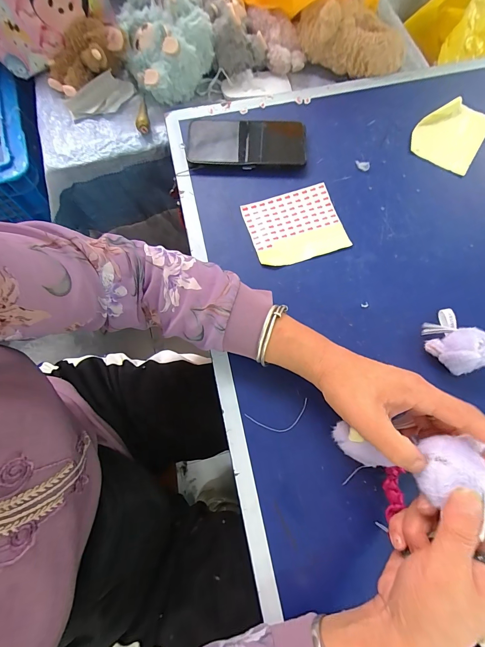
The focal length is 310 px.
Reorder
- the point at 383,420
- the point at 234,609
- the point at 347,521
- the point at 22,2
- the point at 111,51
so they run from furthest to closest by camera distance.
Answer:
the point at 111,51, the point at 22,2, the point at 234,609, the point at 347,521, the point at 383,420

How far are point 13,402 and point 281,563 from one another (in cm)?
28.3

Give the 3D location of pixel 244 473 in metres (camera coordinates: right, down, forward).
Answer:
(0.002, 0.159, 0.324)

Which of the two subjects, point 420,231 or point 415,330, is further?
point 420,231

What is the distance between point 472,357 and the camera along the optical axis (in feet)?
1.03

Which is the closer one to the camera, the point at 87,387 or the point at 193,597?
the point at 193,597

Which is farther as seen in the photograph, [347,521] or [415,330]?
[415,330]

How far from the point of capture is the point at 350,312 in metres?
0.37

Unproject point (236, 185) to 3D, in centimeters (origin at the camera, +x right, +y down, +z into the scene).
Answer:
(-0.9, -19.1, 42.5)

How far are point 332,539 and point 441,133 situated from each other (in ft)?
1.80

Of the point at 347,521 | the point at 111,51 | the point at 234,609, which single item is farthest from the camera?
the point at 111,51

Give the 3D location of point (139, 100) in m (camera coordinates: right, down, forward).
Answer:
(-0.165, -0.358, 0.491)

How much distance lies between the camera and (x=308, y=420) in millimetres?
336

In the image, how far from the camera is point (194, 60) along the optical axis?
17.88 inches

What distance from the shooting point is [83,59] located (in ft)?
1.46

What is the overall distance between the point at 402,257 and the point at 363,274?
59 millimetres

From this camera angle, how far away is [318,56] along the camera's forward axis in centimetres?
49.8

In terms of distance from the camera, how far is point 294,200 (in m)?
0.42

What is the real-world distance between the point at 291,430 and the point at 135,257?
24.9 centimetres

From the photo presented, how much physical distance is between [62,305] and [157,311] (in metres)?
0.09

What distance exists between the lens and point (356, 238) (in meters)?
0.40

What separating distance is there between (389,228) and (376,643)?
0.41 m

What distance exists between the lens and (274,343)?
305mm
